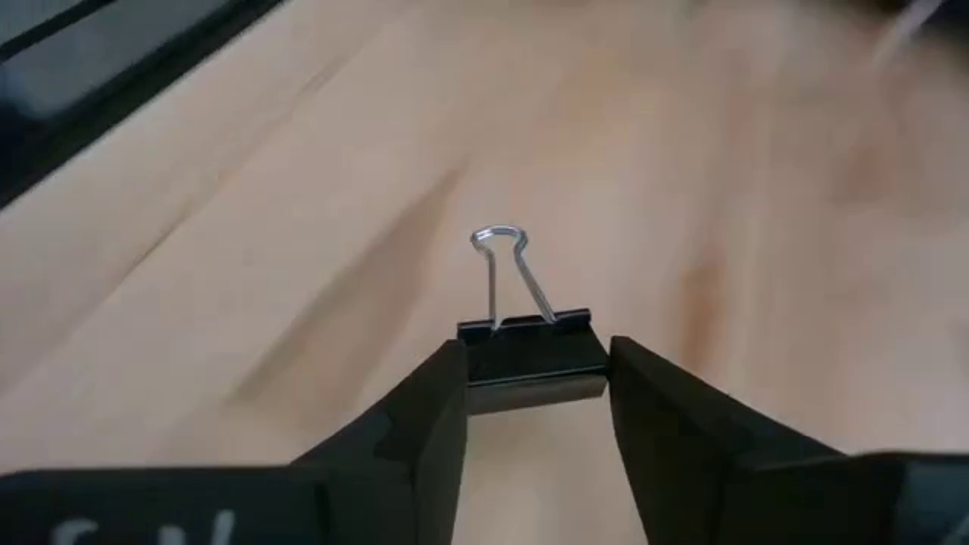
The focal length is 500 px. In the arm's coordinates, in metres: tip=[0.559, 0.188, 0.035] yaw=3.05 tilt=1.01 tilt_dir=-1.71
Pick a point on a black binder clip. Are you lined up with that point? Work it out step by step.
Black binder clip: at (536, 355)
Spot straight below the gripper: (541, 357)
Error right in the picture: about 0.000 m
Error up in the picture: about 0.001 m
Picture right, in the arm's axes = (cos(yaw), sin(yaw)) = (cos(3.05), sin(3.05)) = (-0.996, 0.091)
Picture up, in the arm's axes = (-sin(yaw), cos(yaw)) = (-0.091, -0.996)
Move = error right * picture right + error up * picture up = 0.000 * (-0.996, 0.091) + 0.001 * (-0.091, -0.996) = (0.000, -0.001) m
Target = tip + move = (0.559, 0.188) + (0.000, -0.001) = (0.559, 0.187) m
Length of the move = sqrt(0.000^2 + (-0.001)^2) = 0.001 m
Lined up (within 0.02 m)? 0.001 < 0.02, so yes
